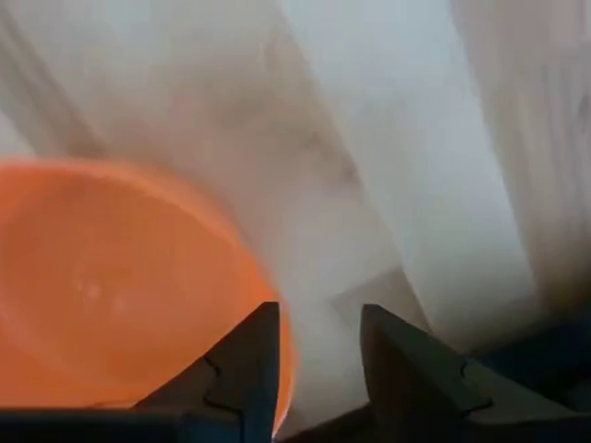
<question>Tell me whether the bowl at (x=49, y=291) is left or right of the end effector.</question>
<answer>Looks like left.</answer>
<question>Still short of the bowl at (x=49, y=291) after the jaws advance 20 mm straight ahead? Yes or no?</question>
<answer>yes</answer>
